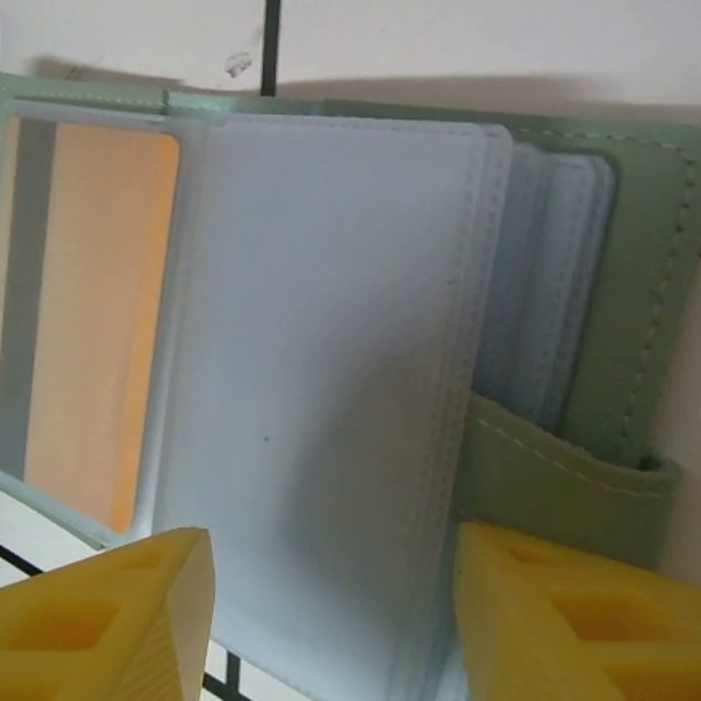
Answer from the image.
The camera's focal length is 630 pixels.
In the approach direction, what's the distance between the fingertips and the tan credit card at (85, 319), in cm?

5.4 cm

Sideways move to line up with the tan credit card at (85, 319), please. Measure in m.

0.053 m to the left

